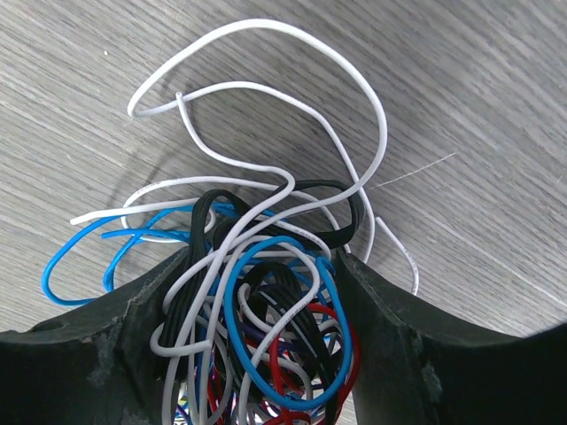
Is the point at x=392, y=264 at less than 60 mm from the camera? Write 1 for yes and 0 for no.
0
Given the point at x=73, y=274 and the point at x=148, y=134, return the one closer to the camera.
The point at x=148, y=134
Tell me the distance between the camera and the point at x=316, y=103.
122 mm
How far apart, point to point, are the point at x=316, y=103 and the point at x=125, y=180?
72 mm
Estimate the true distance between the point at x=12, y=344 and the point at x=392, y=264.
137 mm
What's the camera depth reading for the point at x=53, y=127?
124 mm
